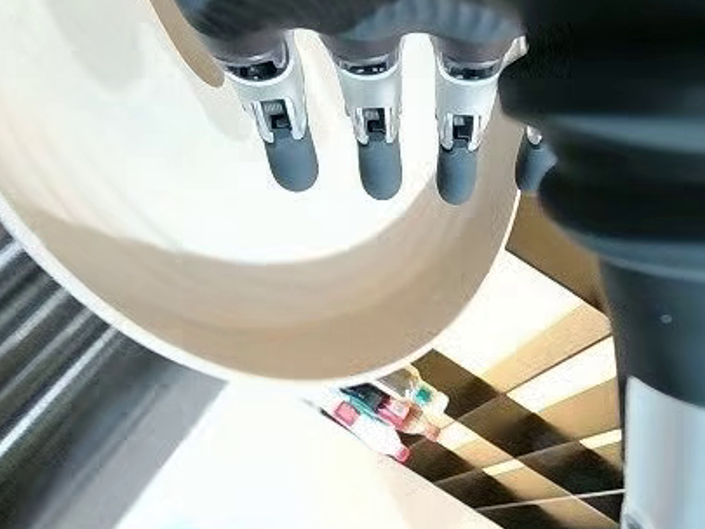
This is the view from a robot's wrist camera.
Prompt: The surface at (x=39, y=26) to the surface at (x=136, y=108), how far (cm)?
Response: 3.5

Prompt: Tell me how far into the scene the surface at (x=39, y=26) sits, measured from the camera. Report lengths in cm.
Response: 17.2

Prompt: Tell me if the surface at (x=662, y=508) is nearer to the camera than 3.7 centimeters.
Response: no

